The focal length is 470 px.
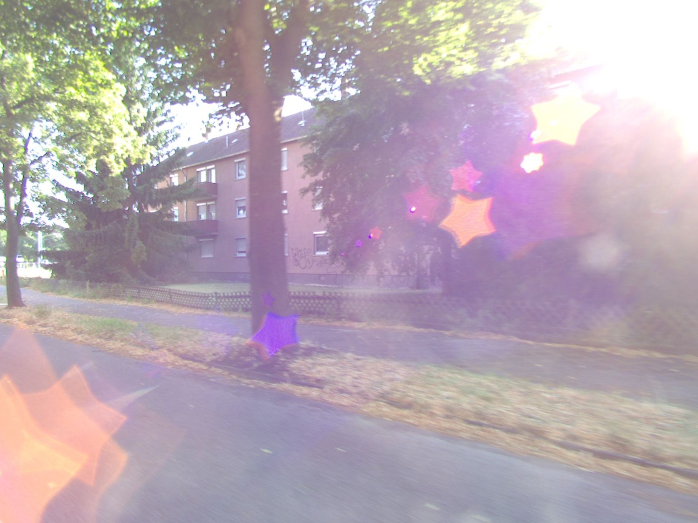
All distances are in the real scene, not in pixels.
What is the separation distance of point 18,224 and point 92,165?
16.9 ft

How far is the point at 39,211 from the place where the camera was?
54.9ft

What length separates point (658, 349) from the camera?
23.7 feet

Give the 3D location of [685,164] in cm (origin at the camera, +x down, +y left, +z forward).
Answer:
(-193, -686, 1000)

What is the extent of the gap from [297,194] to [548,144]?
20779 mm

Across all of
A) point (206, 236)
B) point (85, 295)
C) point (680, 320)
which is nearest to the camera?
point (680, 320)

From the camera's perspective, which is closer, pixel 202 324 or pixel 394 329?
pixel 394 329

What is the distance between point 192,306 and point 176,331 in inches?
203

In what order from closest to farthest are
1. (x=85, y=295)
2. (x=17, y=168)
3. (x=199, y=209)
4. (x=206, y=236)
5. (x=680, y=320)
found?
(x=680, y=320), (x=17, y=168), (x=85, y=295), (x=206, y=236), (x=199, y=209)

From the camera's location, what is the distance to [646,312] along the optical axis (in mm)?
7442

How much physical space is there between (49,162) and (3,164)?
97.1 inches

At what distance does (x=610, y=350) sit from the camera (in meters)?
7.53

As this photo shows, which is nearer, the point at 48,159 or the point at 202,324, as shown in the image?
the point at 202,324

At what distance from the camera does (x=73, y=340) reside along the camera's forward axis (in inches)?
379

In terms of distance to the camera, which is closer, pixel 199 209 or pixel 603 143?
pixel 603 143

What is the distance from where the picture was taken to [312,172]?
28.8 meters

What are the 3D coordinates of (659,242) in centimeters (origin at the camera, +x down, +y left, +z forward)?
(-34, -545, 859)

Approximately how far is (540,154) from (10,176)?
16.1 m

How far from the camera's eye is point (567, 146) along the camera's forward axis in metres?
9.67

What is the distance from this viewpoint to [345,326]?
1033cm

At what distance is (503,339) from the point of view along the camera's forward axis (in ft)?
27.9

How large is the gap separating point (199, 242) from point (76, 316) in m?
23.4

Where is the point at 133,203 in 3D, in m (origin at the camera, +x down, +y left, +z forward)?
(-3.78, 14.57, 30.55)
